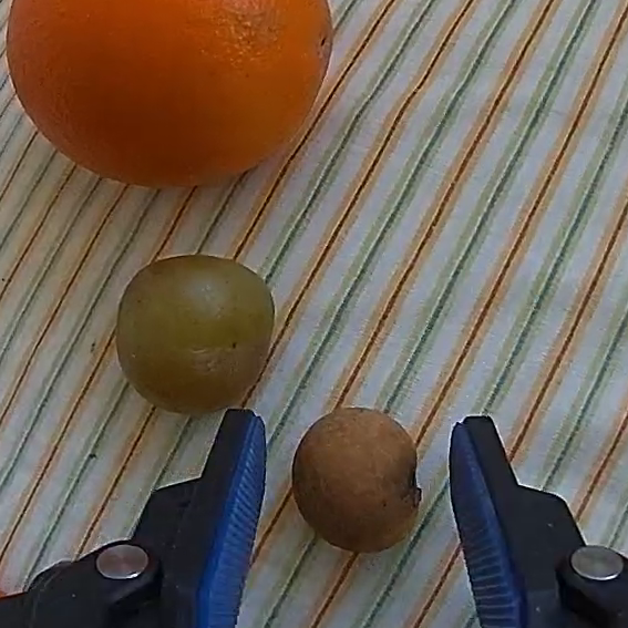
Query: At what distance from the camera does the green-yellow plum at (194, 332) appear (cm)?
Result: Maybe 12.8 cm.
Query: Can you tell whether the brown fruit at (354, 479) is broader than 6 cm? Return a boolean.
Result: false
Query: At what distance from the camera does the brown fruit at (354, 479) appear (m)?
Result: Roughly 0.120 m from the viewpoint.
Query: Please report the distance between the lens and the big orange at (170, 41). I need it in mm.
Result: Roughly 118 mm.
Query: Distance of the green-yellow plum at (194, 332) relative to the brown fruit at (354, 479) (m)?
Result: I get 0.041 m.
